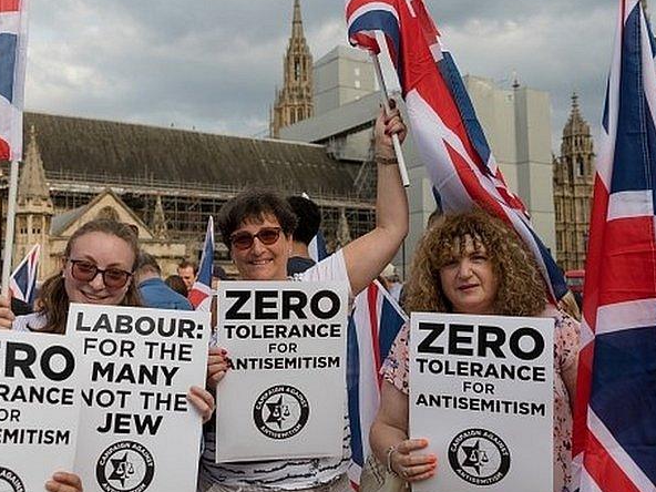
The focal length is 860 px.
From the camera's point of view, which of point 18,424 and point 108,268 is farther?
point 108,268

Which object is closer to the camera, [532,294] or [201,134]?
[532,294]

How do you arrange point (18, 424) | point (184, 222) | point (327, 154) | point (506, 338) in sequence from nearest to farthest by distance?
point (18, 424)
point (506, 338)
point (184, 222)
point (327, 154)

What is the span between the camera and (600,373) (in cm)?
278

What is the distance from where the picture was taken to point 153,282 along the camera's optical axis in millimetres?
4361

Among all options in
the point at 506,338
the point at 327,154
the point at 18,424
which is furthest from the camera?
the point at 327,154

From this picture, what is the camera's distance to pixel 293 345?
297cm

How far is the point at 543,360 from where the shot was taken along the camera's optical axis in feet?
9.07

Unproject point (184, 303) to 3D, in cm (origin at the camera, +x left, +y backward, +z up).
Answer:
(64, -381, -25)

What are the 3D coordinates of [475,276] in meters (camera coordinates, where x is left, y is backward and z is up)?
(-0.49, -2.91, -0.10)

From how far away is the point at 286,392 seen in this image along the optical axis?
9.61 feet

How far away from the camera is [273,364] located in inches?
116

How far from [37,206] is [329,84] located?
1090 inches

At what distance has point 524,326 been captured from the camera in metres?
2.77

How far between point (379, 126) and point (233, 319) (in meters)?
1.04

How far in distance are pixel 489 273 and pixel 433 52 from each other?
4.40 ft

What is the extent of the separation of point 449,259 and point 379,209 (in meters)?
0.53

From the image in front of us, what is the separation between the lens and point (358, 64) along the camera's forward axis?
64.7 m

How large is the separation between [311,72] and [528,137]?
28.1m

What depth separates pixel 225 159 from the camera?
55.2m

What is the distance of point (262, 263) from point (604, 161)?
1.22m

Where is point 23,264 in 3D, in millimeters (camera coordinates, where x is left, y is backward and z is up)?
(3491, -9669, -211)
